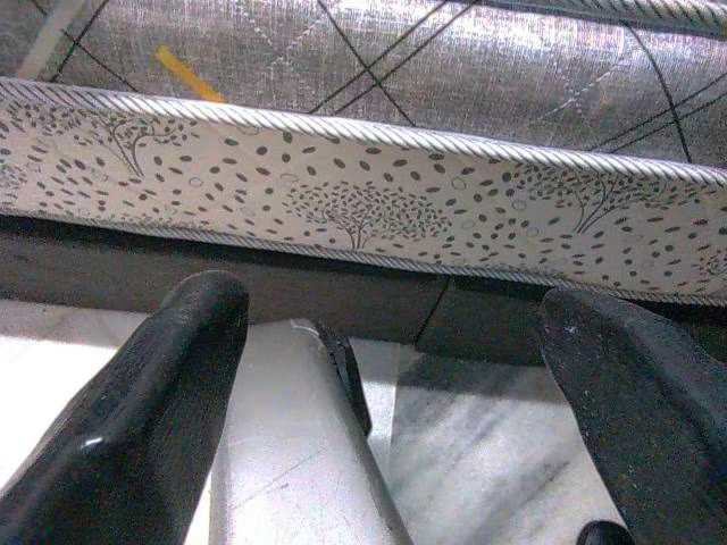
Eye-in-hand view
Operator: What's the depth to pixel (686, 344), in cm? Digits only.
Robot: 6.9
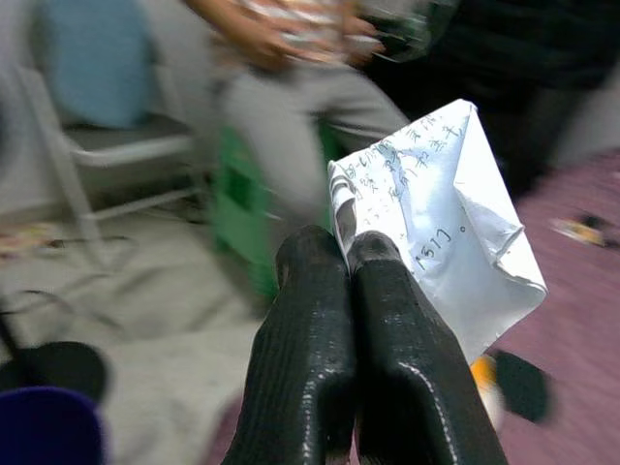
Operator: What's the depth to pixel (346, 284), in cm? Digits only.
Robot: 7.2
